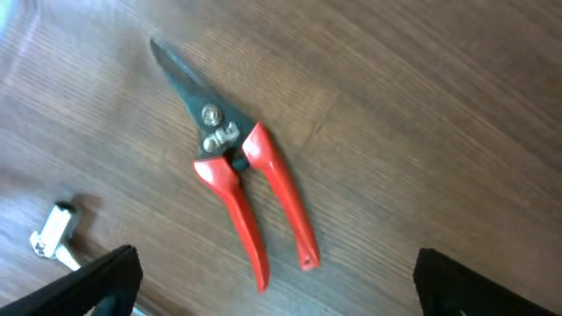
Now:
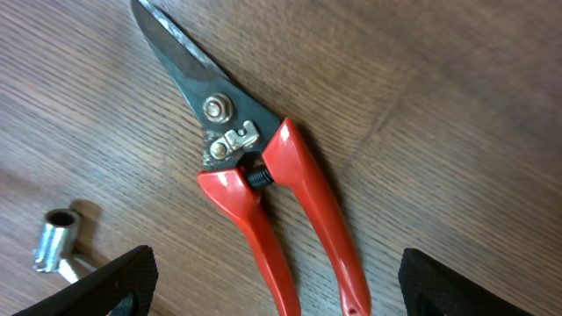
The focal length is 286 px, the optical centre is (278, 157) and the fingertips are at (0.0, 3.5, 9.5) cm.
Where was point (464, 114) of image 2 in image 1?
[366, 122]
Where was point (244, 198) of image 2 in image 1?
[228, 177]
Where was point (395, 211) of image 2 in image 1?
[331, 187]
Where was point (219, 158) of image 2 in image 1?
[209, 151]
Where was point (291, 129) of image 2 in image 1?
[263, 128]
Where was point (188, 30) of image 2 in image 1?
[189, 64]
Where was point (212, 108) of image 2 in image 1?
[209, 114]
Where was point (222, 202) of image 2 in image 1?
[212, 181]
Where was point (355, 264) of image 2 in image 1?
[306, 222]
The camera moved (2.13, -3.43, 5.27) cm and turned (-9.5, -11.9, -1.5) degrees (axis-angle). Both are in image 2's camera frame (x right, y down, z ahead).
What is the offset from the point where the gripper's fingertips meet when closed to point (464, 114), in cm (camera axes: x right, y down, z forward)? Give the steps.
Same point in image 1: (366, 122)
Lens distortion: small
Corrected for the turn = (366, 122) rotated by (9.5, 11.9, 1.5) degrees = (443, 70)
Parallax in y = 70 - 114 = -44 px
Pixels from centre = 70 - 157 = -87 px
Depth = (focal length · move down - pixels from centre · move ahead) / parallax = (286 · (-3.43) - (-87) · 5.27) / (-44) = (-980.98 - (-458.49)) / (-44) = -522.49 / (-44) = 11.9 cm
Right of the camera = (x - centre x) · depth / focal length = (464 - 278) · 11.9 / 286 = 7.7 cm
Down from the camera = (y - centre y) · depth / focal length = (114 - 157) · 11.9 / 286 = -1.8 cm
Offset = (right, down, depth) - fingertips = (7.7, -1.8, 11.9) - (0.0, 3.5, 9.5) = (7.7, -5.3, 2.4) cm
Would closing now pinch that exact spot? no
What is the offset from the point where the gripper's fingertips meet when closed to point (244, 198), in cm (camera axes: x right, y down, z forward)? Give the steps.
Same point in image 1: (228, 177)
Lens distortion: small
Corrected for the turn = (228, 177) rotated by (9.5, 11.9, 1.5) degrees = (288, 129)
Parallax in y = 129 - 198 = -69 px
Pixels from centre = 129 - 157 = -28 px
Depth = (focal length · move down - pixels from centre · move ahead) / parallax = (286 · (-3.43) - (-28) · 5.27) / (-69) = (-980.98 - (-147.56)) / (-69) = -833.42 / (-69) = 12.1 cm
Right of the camera = (x - centre x) · depth / focal length = (244 - 278) · 12.1 / 286 = -1.4 cm
Down from the camera = (y - centre y) · depth / focal length = (198 - 157) · 12.1 / 286 = 1.7 cm
Offset = (right, down, depth) - fingertips = (-1.4, 1.7, 12.1) - (0.0, 3.5, 9.5) = (-1.4, -1.8, 2.6) cm
Would closing now pinch that exact spot? no
